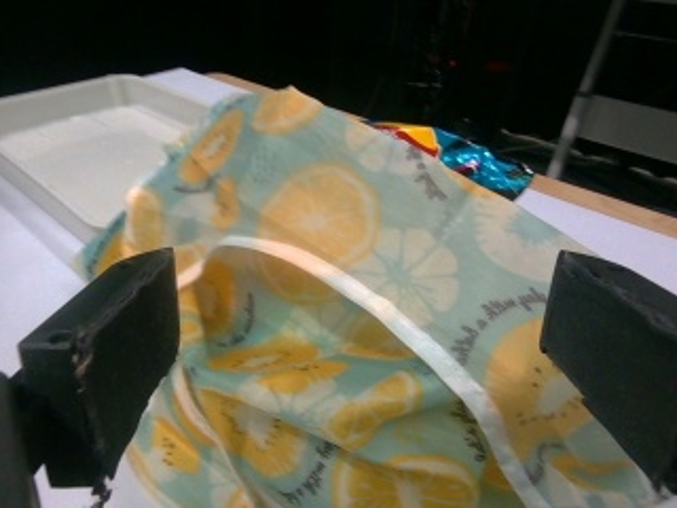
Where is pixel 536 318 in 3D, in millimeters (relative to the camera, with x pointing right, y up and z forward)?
(68, -22, 163)

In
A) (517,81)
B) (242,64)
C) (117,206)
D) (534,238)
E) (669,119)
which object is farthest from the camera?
(517,81)

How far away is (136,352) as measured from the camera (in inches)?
2.94

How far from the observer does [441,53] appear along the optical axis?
6.760 feet

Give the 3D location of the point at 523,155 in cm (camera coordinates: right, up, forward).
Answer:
(79.1, 42.3, 201.3)

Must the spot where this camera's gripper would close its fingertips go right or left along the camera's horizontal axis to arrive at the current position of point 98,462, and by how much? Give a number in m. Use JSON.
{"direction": "left", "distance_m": 0.038}

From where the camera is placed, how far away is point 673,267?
0.374 m

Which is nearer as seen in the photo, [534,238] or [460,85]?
[534,238]

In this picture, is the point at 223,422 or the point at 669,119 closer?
the point at 223,422

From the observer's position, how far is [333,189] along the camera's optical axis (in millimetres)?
205

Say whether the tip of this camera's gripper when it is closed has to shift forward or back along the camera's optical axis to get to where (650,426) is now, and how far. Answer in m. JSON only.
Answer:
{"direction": "back", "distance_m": 0.040}

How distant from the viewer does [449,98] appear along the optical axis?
2.123 m

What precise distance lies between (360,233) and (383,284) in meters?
0.026

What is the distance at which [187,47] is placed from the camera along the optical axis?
4.828 ft

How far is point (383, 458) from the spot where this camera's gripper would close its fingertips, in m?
0.083

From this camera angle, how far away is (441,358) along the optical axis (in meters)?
0.160

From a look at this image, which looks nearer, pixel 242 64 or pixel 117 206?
pixel 117 206

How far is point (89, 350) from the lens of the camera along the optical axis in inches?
2.43

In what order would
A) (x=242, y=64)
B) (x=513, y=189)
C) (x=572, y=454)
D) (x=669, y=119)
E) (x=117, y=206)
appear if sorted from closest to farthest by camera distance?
1. (x=572, y=454)
2. (x=513, y=189)
3. (x=117, y=206)
4. (x=669, y=119)
5. (x=242, y=64)

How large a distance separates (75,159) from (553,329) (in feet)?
1.589

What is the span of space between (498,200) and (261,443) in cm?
13.7

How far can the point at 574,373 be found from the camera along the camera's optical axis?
90 mm

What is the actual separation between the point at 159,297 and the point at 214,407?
0.118 meters

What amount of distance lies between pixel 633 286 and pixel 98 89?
2.036 feet

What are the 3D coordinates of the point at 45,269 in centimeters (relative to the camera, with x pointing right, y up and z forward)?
(-21.1, -1.1, 31.8)

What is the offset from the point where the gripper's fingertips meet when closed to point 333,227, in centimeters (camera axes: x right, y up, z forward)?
(-0.5, 1.8, 8.6)

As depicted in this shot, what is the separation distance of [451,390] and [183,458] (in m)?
0.136
